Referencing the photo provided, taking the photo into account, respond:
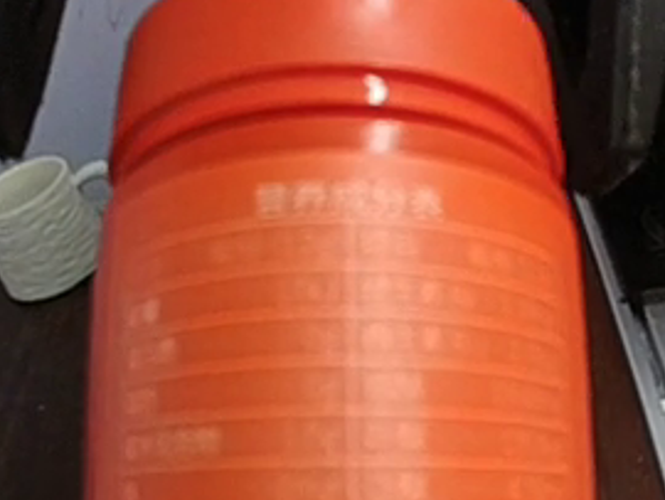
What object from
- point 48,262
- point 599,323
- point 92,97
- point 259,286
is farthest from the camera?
point 92,97

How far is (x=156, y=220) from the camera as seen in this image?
0.234 ft

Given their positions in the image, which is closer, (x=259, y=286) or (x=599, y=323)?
(x=259, y=286)

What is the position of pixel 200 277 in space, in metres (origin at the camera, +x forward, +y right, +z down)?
(0.067, -0.011, 0.002)

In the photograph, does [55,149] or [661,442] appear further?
[55,149]

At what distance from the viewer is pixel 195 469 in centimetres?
6.1

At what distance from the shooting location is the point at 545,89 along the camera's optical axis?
3.36 inches

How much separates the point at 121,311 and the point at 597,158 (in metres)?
0.064

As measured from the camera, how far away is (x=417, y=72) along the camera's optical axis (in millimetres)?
72

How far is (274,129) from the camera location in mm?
70

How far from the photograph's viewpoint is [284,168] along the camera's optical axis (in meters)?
0.068

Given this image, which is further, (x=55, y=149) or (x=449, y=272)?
(x=55, y=149)

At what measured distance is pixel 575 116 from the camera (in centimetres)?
10.9

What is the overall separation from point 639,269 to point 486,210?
0.454 metres

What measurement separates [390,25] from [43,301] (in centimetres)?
63.7

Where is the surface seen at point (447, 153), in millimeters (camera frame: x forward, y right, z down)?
(70, 10, -8)

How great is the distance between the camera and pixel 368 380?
61 millimetres

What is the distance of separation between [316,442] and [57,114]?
30.01 inches

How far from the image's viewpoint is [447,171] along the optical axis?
6.9 cm

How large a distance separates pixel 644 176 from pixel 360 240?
0.480 m

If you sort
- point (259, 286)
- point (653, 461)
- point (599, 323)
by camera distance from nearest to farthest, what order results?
point (259, 286)
point (653, 461)
point (599, 323)

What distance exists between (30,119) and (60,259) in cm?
56.6

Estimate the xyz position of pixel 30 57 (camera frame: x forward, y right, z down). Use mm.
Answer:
(103, -39, -26)
